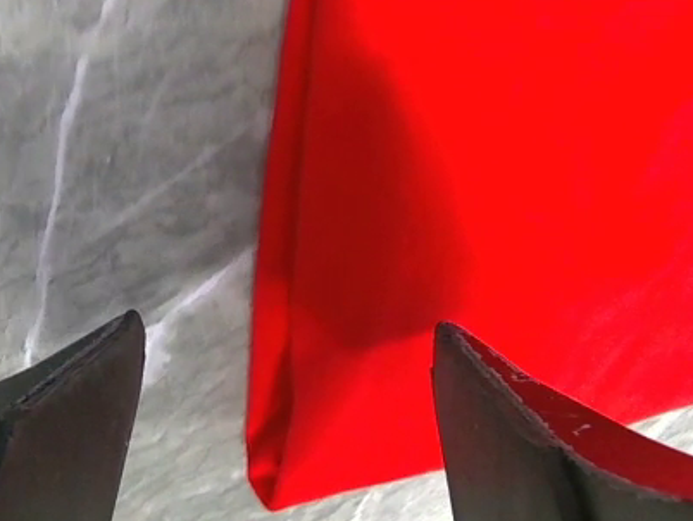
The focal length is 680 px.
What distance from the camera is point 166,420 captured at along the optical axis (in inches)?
7.21

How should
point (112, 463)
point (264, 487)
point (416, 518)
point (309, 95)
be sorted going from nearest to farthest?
point (112, 463)
point (309, 95)
point (264, 487)
point (416, 518)

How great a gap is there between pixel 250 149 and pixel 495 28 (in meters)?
0.064

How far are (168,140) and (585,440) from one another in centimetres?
10.1

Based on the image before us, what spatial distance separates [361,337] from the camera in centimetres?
18.8

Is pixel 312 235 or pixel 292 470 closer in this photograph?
pixel 312 235

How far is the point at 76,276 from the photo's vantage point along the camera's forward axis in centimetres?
14.9

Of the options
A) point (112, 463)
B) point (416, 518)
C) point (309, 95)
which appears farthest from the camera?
point (416, 518)

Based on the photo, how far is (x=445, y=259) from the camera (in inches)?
7.42

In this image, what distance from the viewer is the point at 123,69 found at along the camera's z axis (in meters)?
0.131

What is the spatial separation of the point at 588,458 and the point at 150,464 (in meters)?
0.143

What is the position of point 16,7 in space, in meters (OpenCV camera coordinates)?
(-0.059, -0.045, 0.117)

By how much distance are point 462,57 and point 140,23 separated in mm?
74

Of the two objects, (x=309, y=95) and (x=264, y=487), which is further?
(x=264, y=487)

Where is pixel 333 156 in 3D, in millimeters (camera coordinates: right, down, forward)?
(-3, -24, 158)

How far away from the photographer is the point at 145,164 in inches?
5.65

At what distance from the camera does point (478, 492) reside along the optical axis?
4.32 inches

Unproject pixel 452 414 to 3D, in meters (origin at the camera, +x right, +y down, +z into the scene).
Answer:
(0.020, 0.030, 0.132)

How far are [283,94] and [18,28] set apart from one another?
5.4 cm

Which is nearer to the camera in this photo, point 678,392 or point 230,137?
point 230,137

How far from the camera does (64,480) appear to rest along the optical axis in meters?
0.103

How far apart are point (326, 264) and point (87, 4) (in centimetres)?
8.2

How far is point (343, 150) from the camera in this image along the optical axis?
15.9 centimetres
